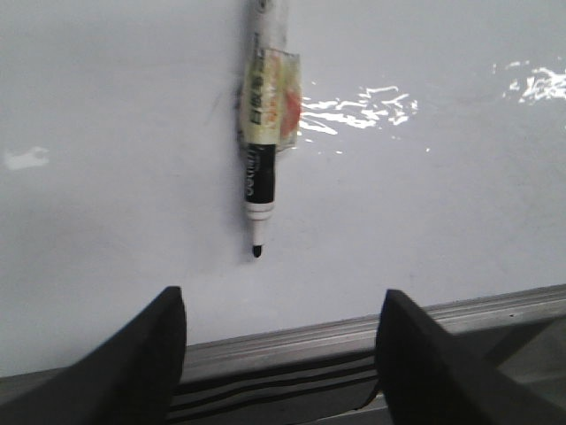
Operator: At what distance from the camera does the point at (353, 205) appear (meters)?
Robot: 0.230 m
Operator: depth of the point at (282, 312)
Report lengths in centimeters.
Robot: 24.0 cm
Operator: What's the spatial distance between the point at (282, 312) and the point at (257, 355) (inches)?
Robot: 1.1 in
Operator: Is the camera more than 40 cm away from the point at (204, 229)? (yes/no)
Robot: no
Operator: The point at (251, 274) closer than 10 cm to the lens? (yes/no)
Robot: no
